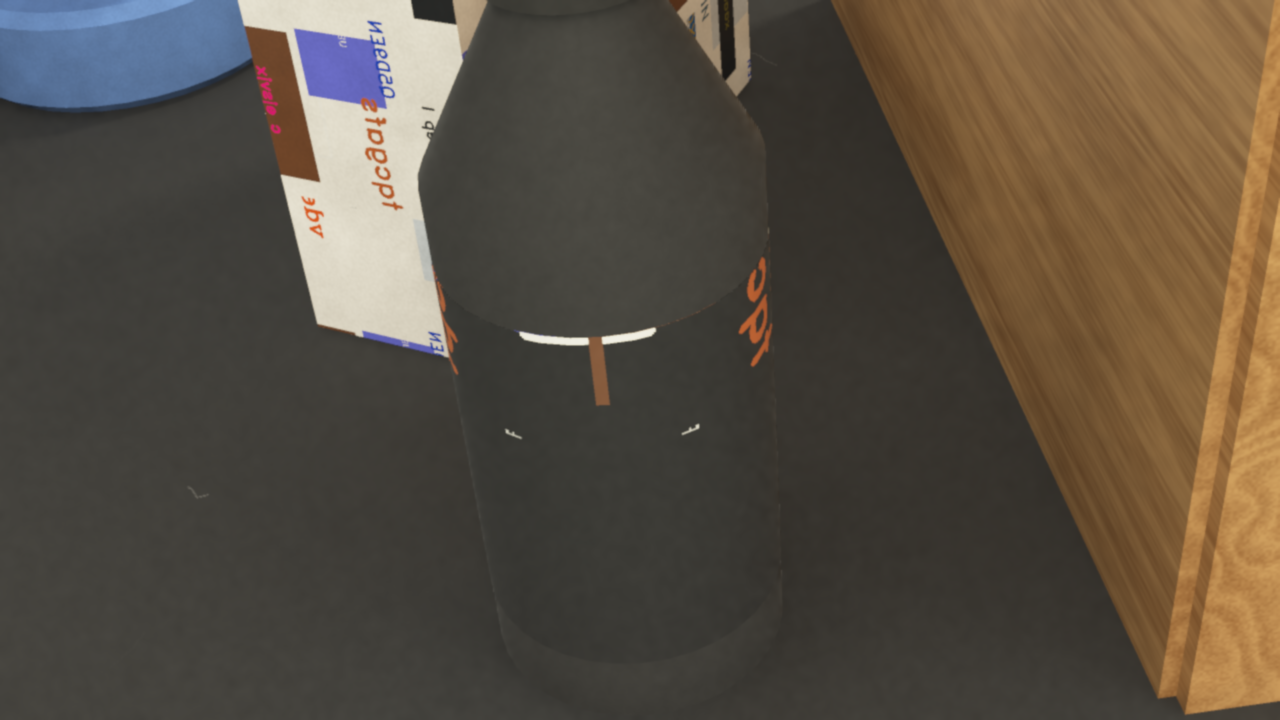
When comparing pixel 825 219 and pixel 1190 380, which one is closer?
pixel 1190 380

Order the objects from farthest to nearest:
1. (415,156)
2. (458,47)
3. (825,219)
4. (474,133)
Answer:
(825,219) > (415,156) > (458,47) > (474,133)

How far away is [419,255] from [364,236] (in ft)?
0.050

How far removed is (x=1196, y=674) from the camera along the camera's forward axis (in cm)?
30.7

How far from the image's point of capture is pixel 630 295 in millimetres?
263

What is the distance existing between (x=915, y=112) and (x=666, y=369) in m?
0.207

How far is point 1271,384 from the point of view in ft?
0.872

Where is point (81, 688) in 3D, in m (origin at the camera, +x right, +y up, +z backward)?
(-0.114, -0.067, -0.341)

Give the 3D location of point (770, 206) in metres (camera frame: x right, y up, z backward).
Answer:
(0.036, 0.042, -0.462)

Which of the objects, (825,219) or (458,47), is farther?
(825,219)

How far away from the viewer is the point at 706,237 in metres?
0.264

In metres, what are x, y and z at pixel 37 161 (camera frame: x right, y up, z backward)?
(-0.185, 0.061, -0.515)

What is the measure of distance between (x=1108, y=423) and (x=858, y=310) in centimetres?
10.6

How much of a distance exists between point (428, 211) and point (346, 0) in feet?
0.358

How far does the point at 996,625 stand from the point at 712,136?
0.128 m

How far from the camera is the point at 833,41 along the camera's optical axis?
535 millimetres

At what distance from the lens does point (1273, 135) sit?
0.796 ft

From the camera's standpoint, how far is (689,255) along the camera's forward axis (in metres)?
0.264

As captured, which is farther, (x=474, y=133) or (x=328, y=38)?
(x=328, y=38)

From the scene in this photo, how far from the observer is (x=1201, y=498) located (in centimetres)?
28.6

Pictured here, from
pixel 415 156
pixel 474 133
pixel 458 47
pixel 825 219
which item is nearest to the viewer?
pixel 474 133

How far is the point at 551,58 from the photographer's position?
0.832ft

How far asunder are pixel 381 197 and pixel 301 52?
3.9 centimetres
